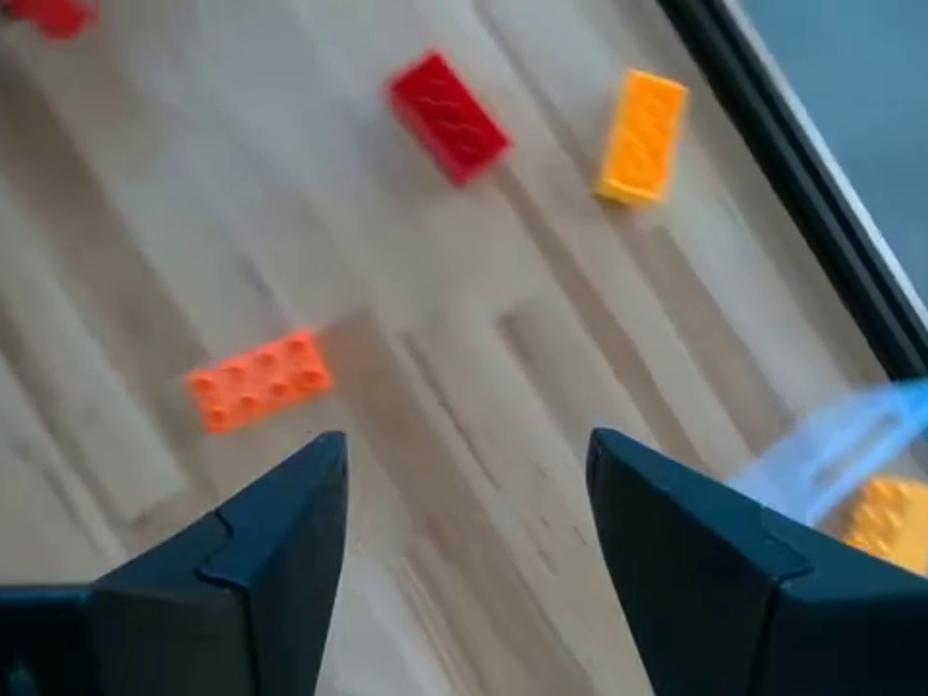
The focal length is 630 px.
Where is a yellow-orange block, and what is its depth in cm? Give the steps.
Position in the image: (646, 126)
Edge pixels: (627, 201), (660, 78)
Span in the image = √((660 - 627)² + (201 - 78)²) = 127 px
Real span ≈ 6.8 cm
Distance from the camera = focal length · real span / span in the image = 630 · 6.8 / 127 = 33.7 cm
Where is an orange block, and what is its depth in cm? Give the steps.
Position in the image: (277, 376)
Edge pixels: (197, 407), (320, 358)
Span in the image = √((320 - 197)² + (407 - 358)²) = 132 px
Real span ≈ 6.3 cm
Distance from the camera = focal length · real span / span in the image = 630 · 6.3 / 132 = 30.1 cm
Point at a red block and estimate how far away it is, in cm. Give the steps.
Position in the image: (435, 107)
Edge pixels: (407, 70), (485, 167)
Span in the image = √((485 - 407)² + (167 - 70)²) = 124 px
Real span ≈ 6.3 cm
Distance from the camera = focal length · real span / span in the image = 630 · 6.3 / 124 = 32.0 cm
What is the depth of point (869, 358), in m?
0.36
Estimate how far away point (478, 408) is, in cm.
33.7
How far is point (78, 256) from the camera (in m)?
0.32
